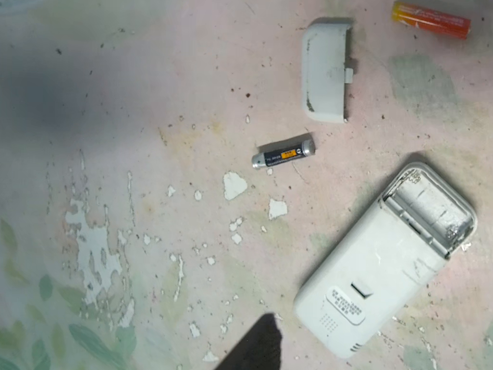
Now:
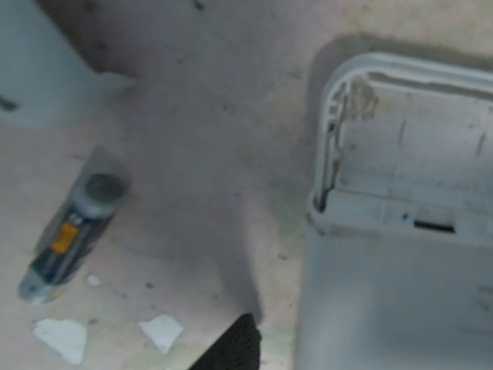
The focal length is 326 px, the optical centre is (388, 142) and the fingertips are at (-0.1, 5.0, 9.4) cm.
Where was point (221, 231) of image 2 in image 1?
[334, 185]
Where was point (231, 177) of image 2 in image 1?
[353, 170]
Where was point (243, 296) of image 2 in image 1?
[322, 215]
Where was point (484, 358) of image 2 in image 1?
[404, 290]
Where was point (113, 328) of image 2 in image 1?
[258, 194]
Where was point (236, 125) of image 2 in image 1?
[368, 155]
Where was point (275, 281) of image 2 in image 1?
[339, 217]
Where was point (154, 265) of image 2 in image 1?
[299, 181]
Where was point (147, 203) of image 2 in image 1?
[317, 159]
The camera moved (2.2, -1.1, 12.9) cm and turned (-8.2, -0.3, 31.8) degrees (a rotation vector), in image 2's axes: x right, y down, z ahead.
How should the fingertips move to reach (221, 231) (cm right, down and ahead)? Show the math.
Same point in image 1: (334, 185)
Lens distortion: small
Corrected for the turn = (334, 185) rotated by (8.2, 0.3, -31.8) degrees = (354, 162)
Parallax in x = 354 − 221 = 133 px
Pixels from centre = 354 − 388 = -34 px
Depth = (focal length × move right − pixels from centre × move ahead) / parallax = (326 × 2.2 − (-34) × 12.9) / 133 = (717.2 − (-438.6)) / 133 = 1155.8 / 133 = 8.7 cm
Right of the camera ≈ -4.5 cm
Down from the camera ≈ 2.2 cm
Offset = (right, down, depth) − fingertips = (-4.5, 2.2, 8.7) − (-0.1, 5.0, 9.4) = (-4.4, -2.8, -0.7) cm
Is that point where the fingertips would close? no
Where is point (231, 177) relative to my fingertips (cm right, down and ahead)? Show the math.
Same point in image 1: (353, 170)
Lens distortion: small
Corrected for the turn = (353, 170) rotated by (8.2, 0.3, -31.8) degrees = (362, 139)
Parallax in x = 362 − 231 = 131 px
Pixels from centre = 362 − 388 = -26 px
Depth = (focal length × move right − pixels from centre × move ahead) / parallax = (326 × 2.2 − (-26) × 12.9) / 131 = (717.2 − (-335.4)) / 131 = 1052.6 / 131 = 8.0 cm
Right of the camera = (x − centre x) × depth / focal length = (231 − 388) × 8.0 / 326 = -3.9 cm
Down from the camera = (y − centre y) × depth / focal length = (177 − 142) × 8.0 / 326 = 0.9 cm
Offset = (right, down, depth) − fingertips = (-3.9, 0.9, 8.0) − (-0.1, 5.0, 9.4) = (-3.8, -4.1, -1.4) cm
Is that point where the fingertips would close? no
